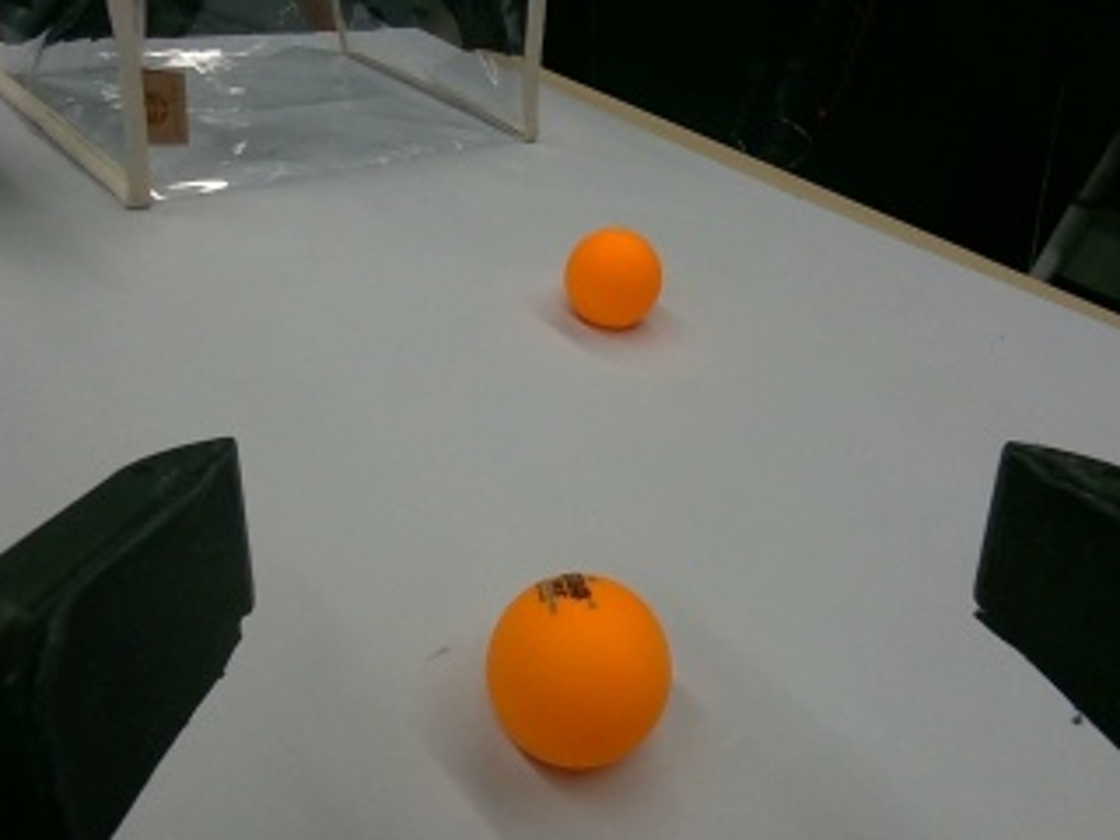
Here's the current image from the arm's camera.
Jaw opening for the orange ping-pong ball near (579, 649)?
3.8 centimeters
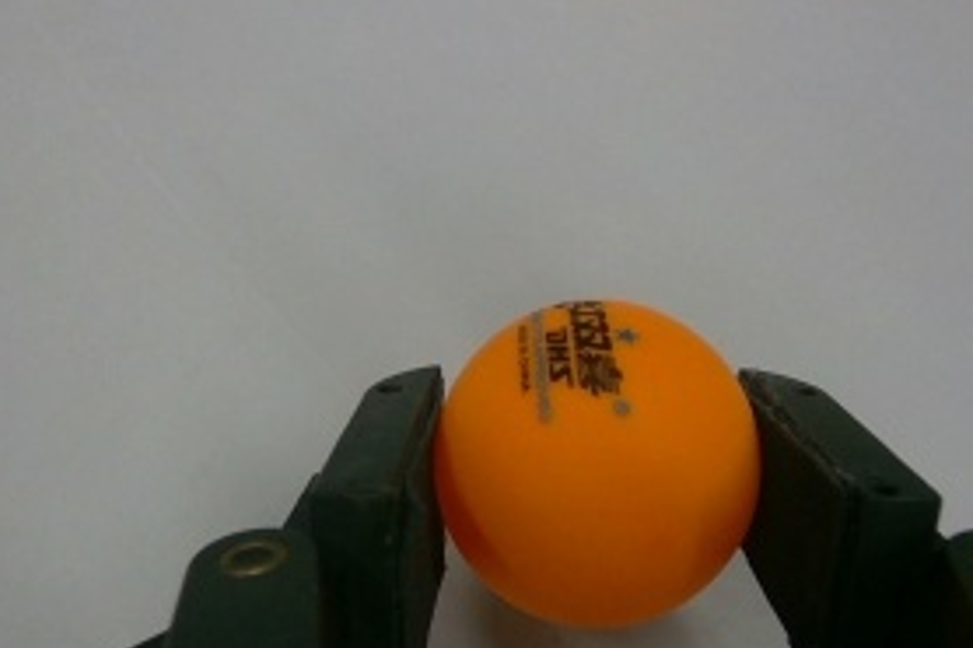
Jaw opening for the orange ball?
3.2 centimeters
